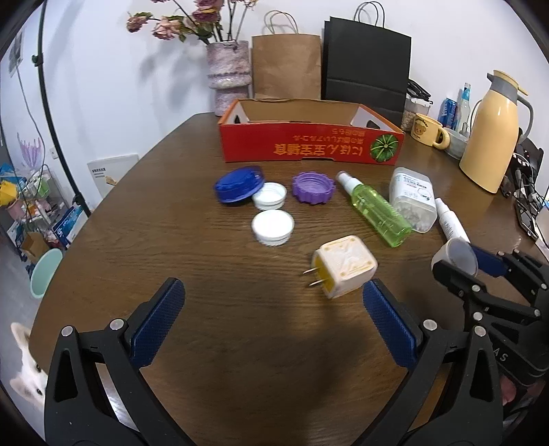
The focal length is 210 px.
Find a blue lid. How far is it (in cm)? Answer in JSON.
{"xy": [238, 185], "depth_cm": 24.7}
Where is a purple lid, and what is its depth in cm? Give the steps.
Location: (312, 188)
Edges: (291, 188), (335, 188)
Apparent size = 335 - 291 = 44 px
True size: about 5.5 cm
Depth = focal length * true size / apparent size = 210 * 5.5 / 44 = 26.2 cm
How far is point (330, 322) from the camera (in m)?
0.155
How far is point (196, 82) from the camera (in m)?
0.587
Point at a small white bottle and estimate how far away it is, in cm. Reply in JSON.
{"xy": [450, 223], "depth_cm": 20.6}
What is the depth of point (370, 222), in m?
0.232
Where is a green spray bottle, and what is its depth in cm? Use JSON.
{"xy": [375, 212], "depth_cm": 22.0}
